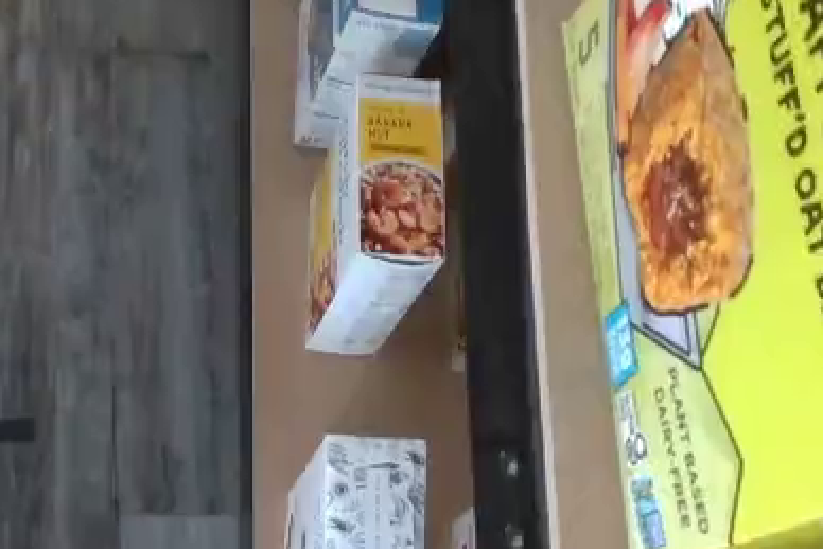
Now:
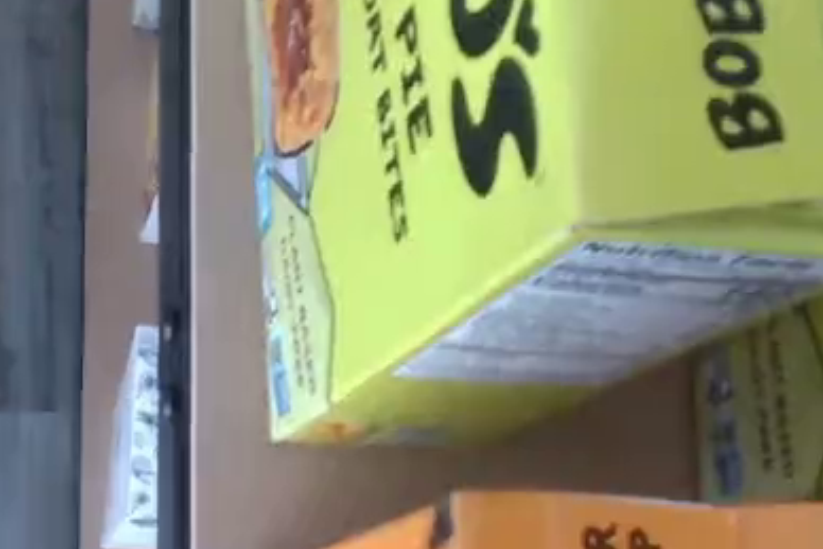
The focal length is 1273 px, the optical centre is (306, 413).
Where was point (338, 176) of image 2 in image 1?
[749, 339]
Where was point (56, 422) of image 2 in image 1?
[222, 526]
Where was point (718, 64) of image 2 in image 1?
out of view
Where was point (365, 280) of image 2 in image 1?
[796, 437]
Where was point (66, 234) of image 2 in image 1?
[229, 343]
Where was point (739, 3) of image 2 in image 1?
out of view
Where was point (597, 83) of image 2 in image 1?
out of view
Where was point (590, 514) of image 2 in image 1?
out of view
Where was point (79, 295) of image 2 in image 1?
[242, 402]
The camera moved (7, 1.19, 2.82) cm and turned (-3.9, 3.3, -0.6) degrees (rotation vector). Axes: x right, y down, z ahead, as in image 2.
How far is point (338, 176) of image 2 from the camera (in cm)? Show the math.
Match in image 1: (749, 339)
Lens distortion: small
Without the rotation = (749, 339) rotated by (3.9, -3.3, 0.6) degrees = (672, 258)
Disparity in x = 672 − 338 = 334 px
Pixels from centre = 672 − 306 = 366 px
Depth = (focal length × move right − pixels from centre × move ahead) / disparity = (1273 × 7 − 366 × 2.82) / 334 = (8911 − 1032.12) / 334 = 7878.88 / 334 = 23.6 cm
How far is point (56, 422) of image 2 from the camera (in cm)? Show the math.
Match in image 1: (222, 526)
Lens distortion: small
Without the rotation = (222, 526) rotated by (3.9, -3.3, 0.6) degrees = (148, 438)
Disparity in x = 148 − 56 = 92 px
Pixels from centre = 148 − 306 = -158 px
Depth = (focal length × move right − pixels from centre × move ahead) / disparity = (1273 × 7 − (-158) × 2.82) / 92 = (8911 − (-445.56)) / 92 = 9356.56 / 92 = 101.7 cm
